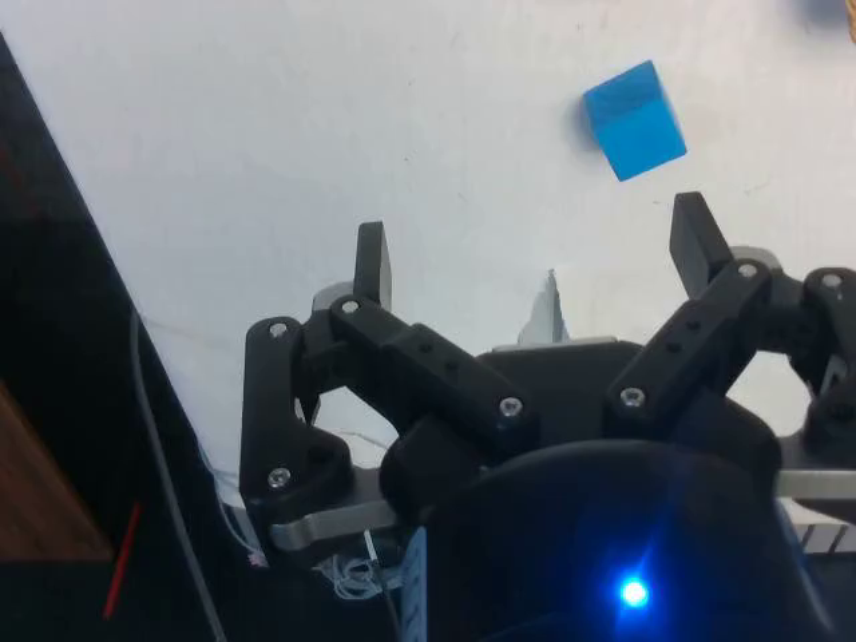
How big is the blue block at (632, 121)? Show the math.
Actual span ≈ 6.7 cm
Edges: (615, 77), (652, 168)
Apparent span = √((652 − 615)² + (168 − 77)²) = 98 px
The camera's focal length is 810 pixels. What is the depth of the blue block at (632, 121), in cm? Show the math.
Depth = focal length × actual span ÷ apparent span = 810 × 6.7 ÷ 98 = 55.4 cm
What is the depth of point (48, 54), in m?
0.561
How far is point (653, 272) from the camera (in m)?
0.695
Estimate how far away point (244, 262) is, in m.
0.696
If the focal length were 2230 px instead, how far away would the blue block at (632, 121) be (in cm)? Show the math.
Depth = focal length × actual span ÷ apparent span = 2230 × 6.7 ÷ 98 = 152.5 cm
